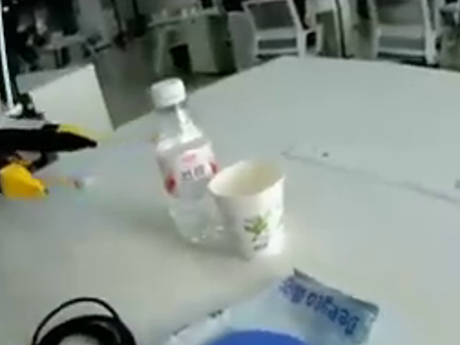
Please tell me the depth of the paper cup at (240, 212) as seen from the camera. The depth is 13.8 in.
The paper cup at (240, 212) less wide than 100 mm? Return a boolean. True
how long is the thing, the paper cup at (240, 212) Best guess, 3.9 in.
